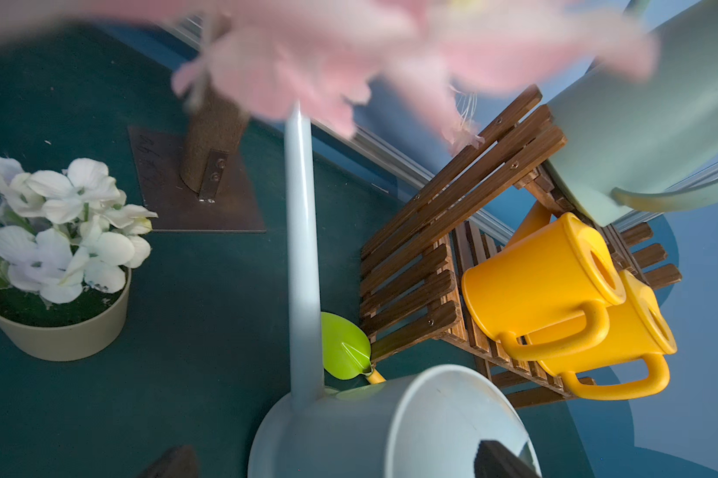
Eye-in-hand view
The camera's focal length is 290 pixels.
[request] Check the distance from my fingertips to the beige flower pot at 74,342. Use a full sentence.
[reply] From the fingertips, the distance to the beige flower pot at 74,342 comes to 22.0 centimetres.
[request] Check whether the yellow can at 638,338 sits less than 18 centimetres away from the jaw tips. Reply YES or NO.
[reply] NO
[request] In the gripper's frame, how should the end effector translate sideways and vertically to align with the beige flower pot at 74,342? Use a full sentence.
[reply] To line the gripper up with the beige flower pot at 74,342 in its own frame, it should move 18.9 centimetres left and 4.8 centimetres down.
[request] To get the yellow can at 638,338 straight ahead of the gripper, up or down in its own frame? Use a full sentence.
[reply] For pointing at the yellow can at 638,338, the required vertical shift in the gripper frame is down.
